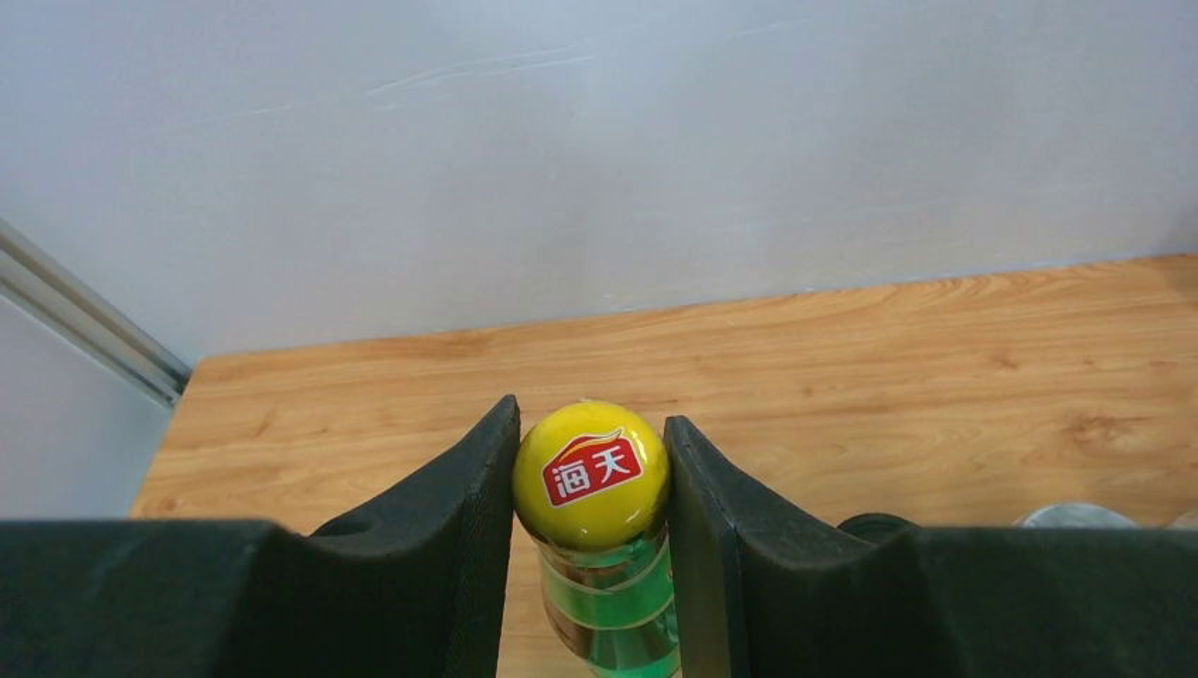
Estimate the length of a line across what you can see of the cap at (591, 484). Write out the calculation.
Real span ≈ 3.0 cm
Opposite edges: (591, 401), (591, 551)
Span in the image = 551 - 401 = 150 px
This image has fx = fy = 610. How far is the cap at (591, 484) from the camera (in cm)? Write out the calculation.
Distance = focal length · real span / span in the image = 610 · 3.0 / 150 = 12.2 cm
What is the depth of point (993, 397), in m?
0.44
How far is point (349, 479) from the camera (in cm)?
48.3
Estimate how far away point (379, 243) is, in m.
0.47
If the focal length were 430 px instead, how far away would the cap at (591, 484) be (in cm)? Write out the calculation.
Distance = focal length · real span / span in the image = 430 · 3.0 / 150 = 8.6 cm
